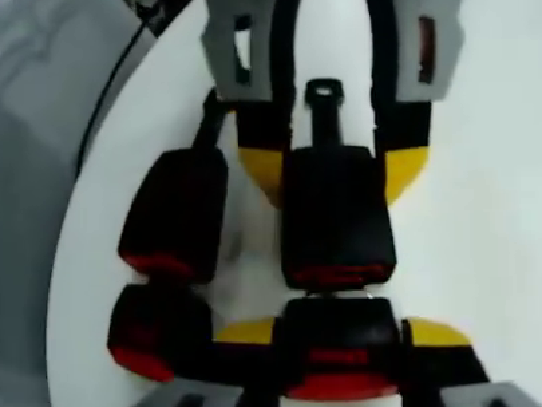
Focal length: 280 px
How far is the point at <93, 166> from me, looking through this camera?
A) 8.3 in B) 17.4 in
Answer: A
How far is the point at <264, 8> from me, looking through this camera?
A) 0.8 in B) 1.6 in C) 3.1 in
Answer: C
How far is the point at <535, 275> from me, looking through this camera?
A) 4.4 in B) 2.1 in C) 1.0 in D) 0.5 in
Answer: A
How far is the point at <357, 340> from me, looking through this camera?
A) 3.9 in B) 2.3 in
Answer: A
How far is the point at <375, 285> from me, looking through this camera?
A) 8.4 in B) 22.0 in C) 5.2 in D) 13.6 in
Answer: C
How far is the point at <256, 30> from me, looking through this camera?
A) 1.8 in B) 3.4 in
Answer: B
